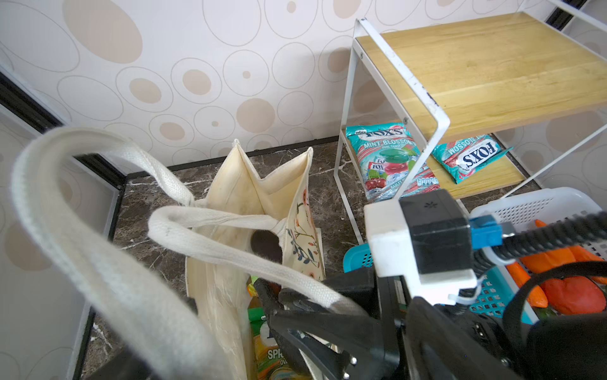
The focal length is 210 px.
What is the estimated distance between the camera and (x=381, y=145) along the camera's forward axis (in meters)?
0.388

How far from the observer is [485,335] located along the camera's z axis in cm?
14.0

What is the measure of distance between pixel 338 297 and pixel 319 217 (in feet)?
1.249

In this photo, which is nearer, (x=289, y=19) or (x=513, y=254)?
(x=513, y=254)

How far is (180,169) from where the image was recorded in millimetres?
622

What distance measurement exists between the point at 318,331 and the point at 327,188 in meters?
0.454

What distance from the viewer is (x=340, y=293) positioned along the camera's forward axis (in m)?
0.166

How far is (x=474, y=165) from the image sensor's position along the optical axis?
38.4cm

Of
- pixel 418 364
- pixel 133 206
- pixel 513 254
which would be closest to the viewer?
pixel 418 364

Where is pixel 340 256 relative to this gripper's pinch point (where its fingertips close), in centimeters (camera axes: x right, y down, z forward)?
(9.1, 9.0, 39.6)

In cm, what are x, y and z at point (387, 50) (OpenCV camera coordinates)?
(10.2, -15.3, 24.9)

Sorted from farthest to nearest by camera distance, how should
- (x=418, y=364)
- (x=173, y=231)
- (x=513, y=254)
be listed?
(x=173, y=231)
(x=513, y=254)
(x=418, y=364)

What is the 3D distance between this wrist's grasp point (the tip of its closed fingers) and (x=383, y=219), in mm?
58

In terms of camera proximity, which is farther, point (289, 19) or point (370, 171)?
point (289, 19)

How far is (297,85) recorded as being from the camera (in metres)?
0.542

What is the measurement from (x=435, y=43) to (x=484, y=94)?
10.9cm

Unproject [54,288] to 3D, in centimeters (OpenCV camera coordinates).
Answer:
(-50.5, 18.6, 43.4)

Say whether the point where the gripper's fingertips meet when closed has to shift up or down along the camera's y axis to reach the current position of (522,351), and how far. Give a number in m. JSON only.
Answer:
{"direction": "down", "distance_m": 0.038}

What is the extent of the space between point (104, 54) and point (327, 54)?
44.8 centimetres

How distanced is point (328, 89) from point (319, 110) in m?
0.063

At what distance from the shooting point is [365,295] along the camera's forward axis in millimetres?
162

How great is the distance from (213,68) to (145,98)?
17.1cm

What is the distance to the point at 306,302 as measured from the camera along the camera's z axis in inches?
6.70

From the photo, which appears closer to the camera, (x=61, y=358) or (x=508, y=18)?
(x=508, y=18)

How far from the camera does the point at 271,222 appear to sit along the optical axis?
231mm

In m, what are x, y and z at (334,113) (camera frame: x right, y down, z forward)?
(0.102, -0.214, 0.635)

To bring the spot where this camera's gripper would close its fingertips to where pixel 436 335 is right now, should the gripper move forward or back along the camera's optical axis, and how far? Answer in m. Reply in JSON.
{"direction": "back", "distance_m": 0.024}
